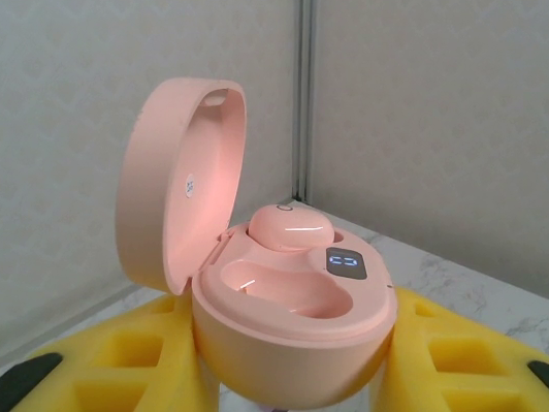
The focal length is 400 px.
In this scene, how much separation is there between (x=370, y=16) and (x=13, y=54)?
59.4 centimetres

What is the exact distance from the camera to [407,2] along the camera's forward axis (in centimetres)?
69.8

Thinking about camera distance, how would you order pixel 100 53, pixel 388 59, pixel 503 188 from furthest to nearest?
pixel 388 59
pixel 503 188
pixel 100 53

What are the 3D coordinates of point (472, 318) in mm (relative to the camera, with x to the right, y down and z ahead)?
(309, 176, 621)

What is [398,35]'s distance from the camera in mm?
730

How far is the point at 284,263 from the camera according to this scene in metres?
0.09

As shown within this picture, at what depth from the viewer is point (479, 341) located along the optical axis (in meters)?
0.07

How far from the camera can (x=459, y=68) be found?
2.236 ft

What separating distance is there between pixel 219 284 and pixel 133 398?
22 millimetres

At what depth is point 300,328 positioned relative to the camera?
0.06m

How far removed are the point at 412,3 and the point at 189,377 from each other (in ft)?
2.57

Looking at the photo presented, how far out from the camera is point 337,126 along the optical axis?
2.944ft

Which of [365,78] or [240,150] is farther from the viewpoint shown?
[365,78]

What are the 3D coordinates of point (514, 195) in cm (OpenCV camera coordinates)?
(42.9, -1.8, 69.9)

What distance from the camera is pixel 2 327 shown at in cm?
57.7

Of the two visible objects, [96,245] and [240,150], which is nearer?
[240,150]

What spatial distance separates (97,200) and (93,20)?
256 mm

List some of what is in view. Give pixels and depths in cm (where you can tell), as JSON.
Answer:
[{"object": "lid", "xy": [173, 191]}, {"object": "pink charging case", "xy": [293, 330], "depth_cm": 6.2}]
